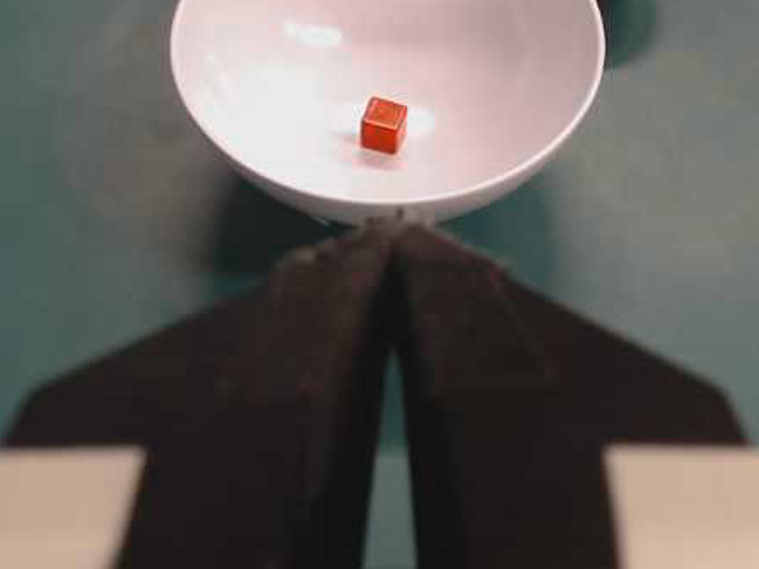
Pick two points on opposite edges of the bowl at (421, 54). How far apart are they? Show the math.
Physical span ≈ 14.7 cm
Edges: (171, 61), (602, 50)
Span in pixels = √((602 − 171)² + (61 − 50)²) = 431 px
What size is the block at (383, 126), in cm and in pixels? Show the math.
Physical span ≈ 2.0 cm
Edges: (376, 151), (391, 101)
Span in pixels = √((391 − 376)² + (151 − 101)²) = 52 px
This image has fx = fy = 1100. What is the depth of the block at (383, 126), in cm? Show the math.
Depth = focal length × physical span / span in pixels = 1100 × 2.0 / 52 = 42.3 cm
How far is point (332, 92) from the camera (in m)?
0.438
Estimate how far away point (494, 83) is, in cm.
42.9
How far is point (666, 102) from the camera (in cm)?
44.9
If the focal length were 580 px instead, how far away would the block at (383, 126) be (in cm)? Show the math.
Depth = focal length × physical span / span in pixels = 580 × 2.0 / 52 = 22.3 cm
